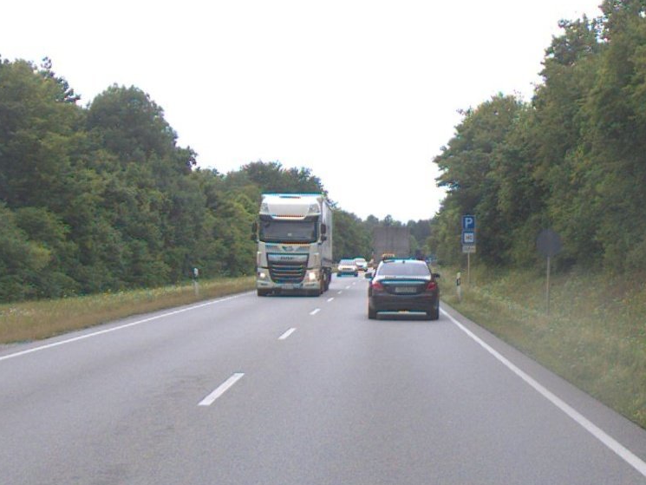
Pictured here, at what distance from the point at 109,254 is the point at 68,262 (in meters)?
11.8

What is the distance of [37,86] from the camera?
72.3 m

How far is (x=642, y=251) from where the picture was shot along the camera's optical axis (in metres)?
36.4

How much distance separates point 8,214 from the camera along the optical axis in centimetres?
6638

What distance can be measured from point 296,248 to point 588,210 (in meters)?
14.1

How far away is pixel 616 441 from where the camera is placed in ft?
38.5

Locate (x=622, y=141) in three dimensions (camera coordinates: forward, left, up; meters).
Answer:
(38.16, -8.24, 2.65)

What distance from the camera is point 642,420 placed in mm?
13109

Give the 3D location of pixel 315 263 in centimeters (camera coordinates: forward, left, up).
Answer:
(5755, 30, -81)

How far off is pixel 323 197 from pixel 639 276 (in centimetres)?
2335

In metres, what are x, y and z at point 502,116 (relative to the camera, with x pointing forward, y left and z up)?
(79.02, -10.19, 6.80)

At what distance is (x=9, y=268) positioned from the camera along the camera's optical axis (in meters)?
62.4

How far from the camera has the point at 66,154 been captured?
72049 mm

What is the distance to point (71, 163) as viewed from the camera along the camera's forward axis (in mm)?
77574

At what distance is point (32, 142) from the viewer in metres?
70.6
